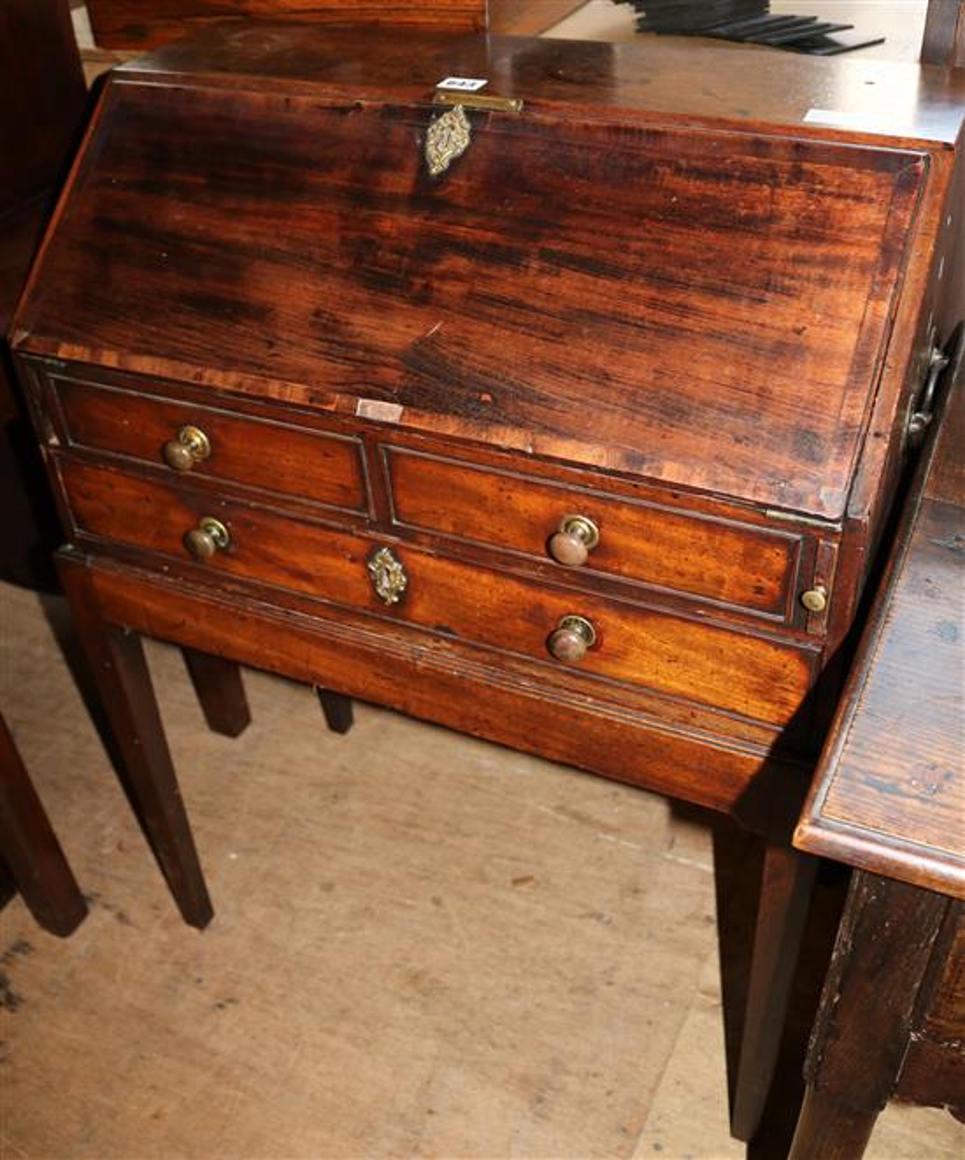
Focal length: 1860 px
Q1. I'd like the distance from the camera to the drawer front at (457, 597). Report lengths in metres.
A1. 1.584

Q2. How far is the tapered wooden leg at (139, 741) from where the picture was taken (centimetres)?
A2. 189.4

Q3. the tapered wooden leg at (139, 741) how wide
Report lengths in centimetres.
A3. 4.9

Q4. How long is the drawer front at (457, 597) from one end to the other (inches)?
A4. 25.5

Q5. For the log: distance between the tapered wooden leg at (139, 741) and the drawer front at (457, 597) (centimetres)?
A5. 47.6

